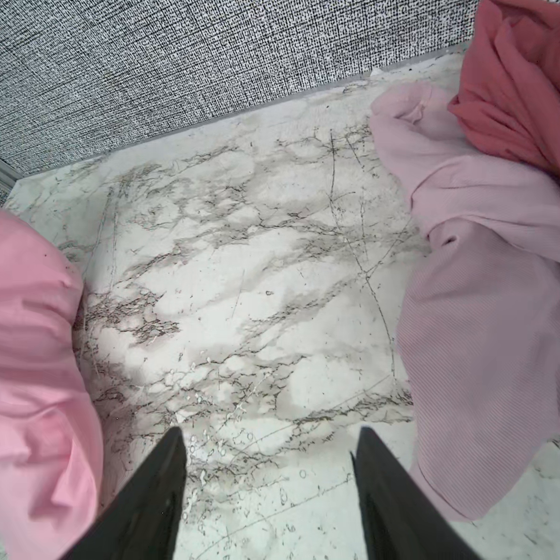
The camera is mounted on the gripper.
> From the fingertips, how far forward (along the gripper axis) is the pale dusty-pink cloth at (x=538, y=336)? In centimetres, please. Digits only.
10.2
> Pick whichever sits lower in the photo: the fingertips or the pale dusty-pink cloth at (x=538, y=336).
the fingertips
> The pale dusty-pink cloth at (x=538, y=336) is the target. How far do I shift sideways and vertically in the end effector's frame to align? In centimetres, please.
right: 17.6, then down: 4.4
